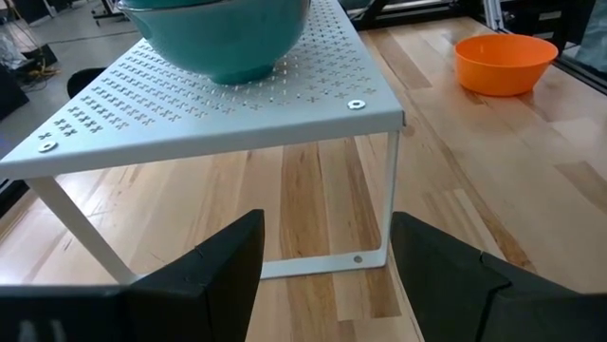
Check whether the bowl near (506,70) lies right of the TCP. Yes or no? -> yes
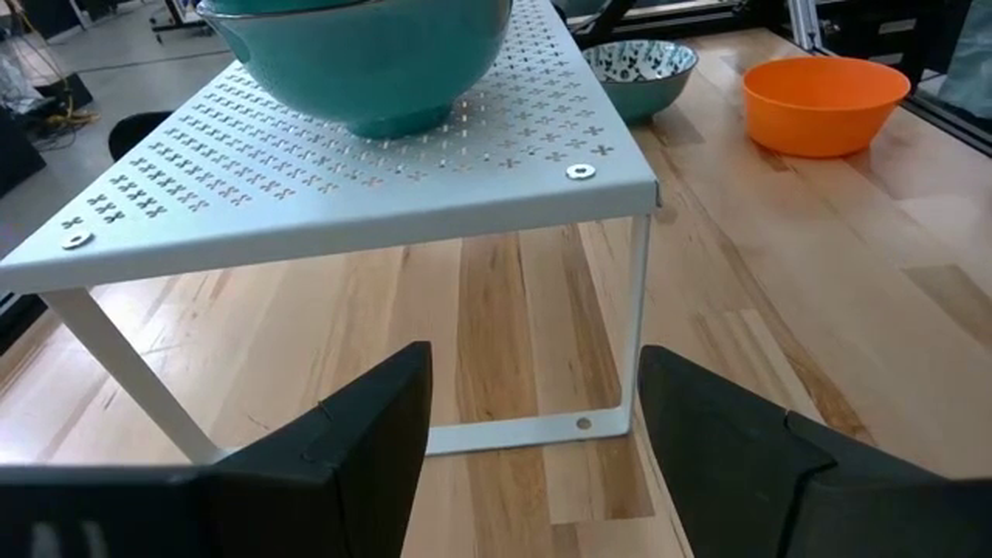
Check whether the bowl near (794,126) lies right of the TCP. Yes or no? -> yes
